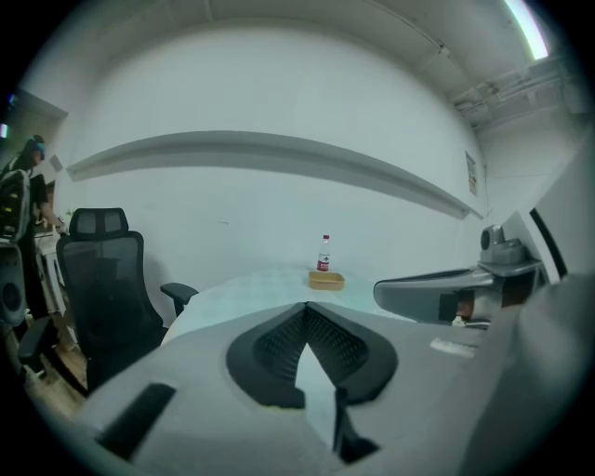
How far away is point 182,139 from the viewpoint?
2.078 feet

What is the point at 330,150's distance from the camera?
2.522 feet

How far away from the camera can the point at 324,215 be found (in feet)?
2.985

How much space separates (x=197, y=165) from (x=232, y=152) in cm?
25.4

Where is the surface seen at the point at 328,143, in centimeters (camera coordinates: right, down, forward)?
(16.8, -53.3, 70.6)

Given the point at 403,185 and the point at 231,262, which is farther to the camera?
the point at 403,185

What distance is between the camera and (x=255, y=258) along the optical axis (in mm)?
872

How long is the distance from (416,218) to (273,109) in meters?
1.399

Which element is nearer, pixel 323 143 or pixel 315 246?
pixel 323 143

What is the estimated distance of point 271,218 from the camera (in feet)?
2.821

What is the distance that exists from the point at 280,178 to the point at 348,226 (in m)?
0.554

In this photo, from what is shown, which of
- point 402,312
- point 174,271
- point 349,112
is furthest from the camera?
point 174,271

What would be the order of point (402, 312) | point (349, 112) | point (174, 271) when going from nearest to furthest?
point (402, 312) → point (349, 112) → point (174, 271)

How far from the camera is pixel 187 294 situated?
44.6 cm

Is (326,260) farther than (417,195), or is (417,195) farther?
(417,195)

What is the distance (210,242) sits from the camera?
2.690 feet

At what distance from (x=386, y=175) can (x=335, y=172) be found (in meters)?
0.450

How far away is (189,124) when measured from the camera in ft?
1.847

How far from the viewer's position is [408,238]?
104.8 centimetres

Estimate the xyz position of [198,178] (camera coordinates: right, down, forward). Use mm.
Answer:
(-652, -376, 758)

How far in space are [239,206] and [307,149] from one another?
55.7 centimetres

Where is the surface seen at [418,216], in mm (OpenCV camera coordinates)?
(1095, -190, 1050)

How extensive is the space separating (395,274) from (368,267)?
1.057ft
